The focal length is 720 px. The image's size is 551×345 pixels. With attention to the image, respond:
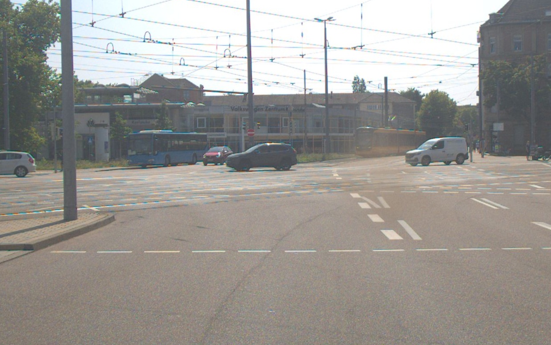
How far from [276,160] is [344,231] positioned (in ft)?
107

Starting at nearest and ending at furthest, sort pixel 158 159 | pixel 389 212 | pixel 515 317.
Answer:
pixel 515 317 → pixel 389 212 → pixel 158 159

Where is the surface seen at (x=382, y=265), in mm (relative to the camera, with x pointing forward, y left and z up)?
(9773, -1454, -1195)

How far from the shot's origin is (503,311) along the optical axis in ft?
22.2

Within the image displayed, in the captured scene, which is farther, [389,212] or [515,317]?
[389,212]

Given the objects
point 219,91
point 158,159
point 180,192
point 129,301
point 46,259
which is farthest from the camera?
point 158,159

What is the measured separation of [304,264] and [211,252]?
1.68 m

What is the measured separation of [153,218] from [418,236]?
5980 millimetres

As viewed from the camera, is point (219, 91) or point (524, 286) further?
point (219, 91)

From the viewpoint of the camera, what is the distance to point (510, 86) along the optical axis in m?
77.6

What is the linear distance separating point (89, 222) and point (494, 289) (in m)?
8.45

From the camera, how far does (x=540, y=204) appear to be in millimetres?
19220

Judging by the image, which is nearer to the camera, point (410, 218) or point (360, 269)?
point (360, 269)

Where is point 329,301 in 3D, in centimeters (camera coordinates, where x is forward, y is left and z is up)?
(743, -56, -126)

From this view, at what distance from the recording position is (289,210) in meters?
17.6

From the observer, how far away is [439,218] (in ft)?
52.2

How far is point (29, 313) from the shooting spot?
6892 millimetres

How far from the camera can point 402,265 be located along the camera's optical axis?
969cm

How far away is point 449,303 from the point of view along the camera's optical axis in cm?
727

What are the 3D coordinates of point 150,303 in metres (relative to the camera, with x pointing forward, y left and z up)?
(7.23, 1.24, -1.24)

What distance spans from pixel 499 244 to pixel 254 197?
10217 mm

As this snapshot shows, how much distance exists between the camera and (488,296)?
7580mm

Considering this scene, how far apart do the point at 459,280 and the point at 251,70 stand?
4794 cm
